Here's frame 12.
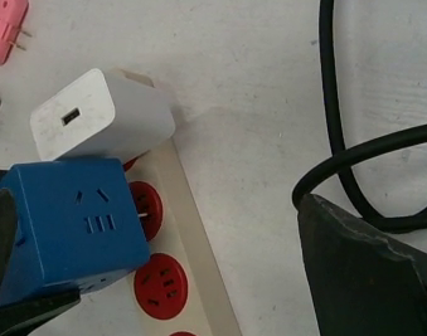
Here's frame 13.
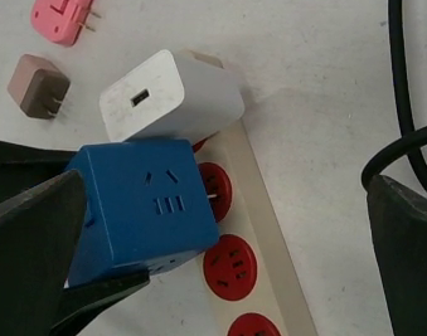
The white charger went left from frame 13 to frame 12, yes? Yes.
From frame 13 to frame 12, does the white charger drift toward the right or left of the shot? Left.
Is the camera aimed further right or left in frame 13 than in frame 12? Left.
